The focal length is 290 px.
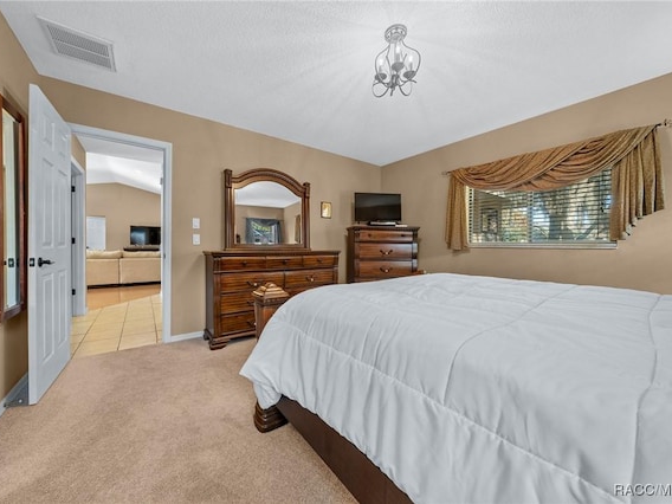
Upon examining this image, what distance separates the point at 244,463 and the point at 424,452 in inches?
38.4

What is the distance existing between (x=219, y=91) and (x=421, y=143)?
2.55 m

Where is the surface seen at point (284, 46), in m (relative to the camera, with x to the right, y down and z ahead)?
(-0.37, -1.45, 2.03)

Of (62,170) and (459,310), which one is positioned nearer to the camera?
(459,310)

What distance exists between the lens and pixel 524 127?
318 centimetres

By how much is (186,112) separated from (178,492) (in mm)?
3223

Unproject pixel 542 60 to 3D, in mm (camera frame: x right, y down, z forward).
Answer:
(1549, -1439, 2248)

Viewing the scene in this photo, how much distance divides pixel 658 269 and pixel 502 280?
1600 millimetres

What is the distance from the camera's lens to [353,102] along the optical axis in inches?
112

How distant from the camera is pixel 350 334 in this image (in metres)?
1.09

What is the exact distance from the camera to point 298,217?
12.6 ft

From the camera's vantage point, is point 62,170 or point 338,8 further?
point 62,170

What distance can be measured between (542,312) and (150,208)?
1095 centimetres

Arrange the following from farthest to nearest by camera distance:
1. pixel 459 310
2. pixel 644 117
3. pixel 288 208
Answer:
1. pixel 288 208
2. pixel 644 117
3. pixel 459 310

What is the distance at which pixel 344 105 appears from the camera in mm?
2904

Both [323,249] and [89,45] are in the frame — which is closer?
[89,45]

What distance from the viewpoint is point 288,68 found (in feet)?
7.47

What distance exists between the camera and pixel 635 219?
255cm

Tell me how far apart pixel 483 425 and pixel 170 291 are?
3.07 metres

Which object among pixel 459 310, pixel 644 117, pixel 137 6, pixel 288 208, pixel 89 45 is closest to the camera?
pixel 459 310

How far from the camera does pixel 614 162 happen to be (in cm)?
261

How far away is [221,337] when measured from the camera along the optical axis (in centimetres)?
284

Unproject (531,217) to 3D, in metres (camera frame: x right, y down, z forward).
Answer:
(2.10, -0.38, 3.21)
